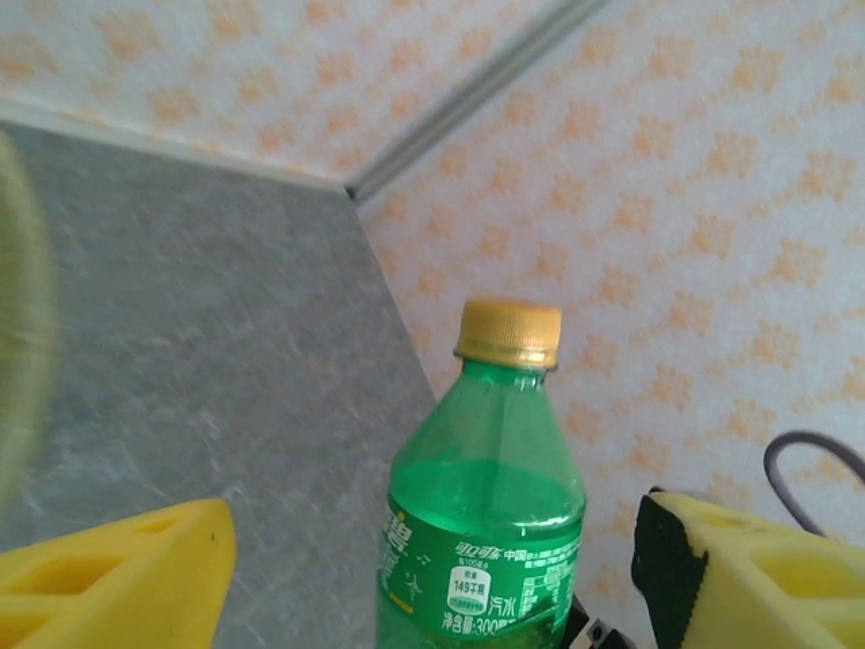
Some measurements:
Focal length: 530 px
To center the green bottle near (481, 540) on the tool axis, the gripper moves 1.3 cm to the right and 4.2 cm down.
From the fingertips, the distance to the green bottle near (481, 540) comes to 5.5 cm.
